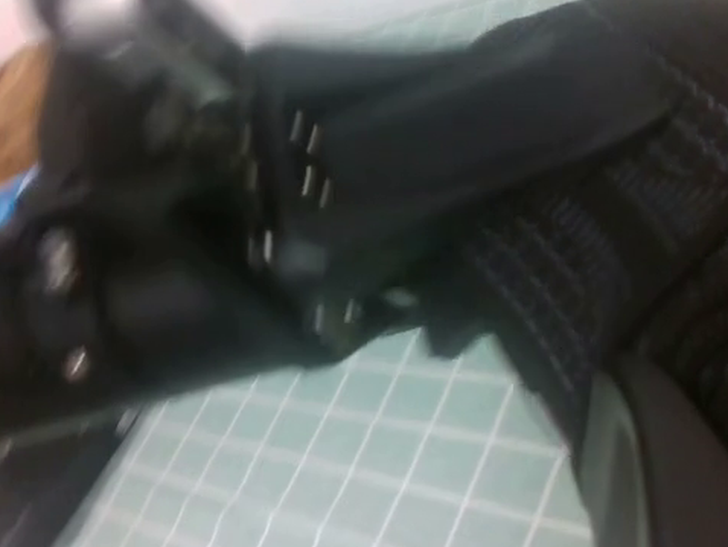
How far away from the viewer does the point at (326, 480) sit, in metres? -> 0.643 metres
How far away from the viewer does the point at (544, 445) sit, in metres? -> 0.543 metres
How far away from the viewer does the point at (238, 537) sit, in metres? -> 0.663 metres
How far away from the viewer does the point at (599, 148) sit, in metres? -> 0.172 metres
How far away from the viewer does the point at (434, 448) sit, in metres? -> 0.595 metres
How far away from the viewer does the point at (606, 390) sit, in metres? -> 0.106 metres
